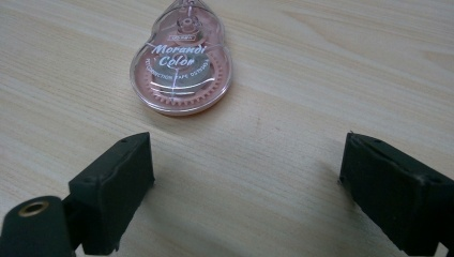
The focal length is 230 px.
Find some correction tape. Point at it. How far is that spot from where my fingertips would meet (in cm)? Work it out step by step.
Where the fingertips would meet: at (245, 141), depth ≈ 11.2 cm
Correction tape: at (180, 64), depth ≈ 11.1 cm
Ahead = object depth − fingertip depth = 11.1 − 11.2 = -0.1 cm
Right of the fingertips ≈ -3.1 cm
Down from the fingertips ≈ -3.7 cm
Total distance = √(ahead² + right² + down²) = √((-0.1)² + (-3.1)² + (-3.7)²) = 4.8 cm
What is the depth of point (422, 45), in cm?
14.4
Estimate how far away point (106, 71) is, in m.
0.132
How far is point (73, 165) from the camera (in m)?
0.106
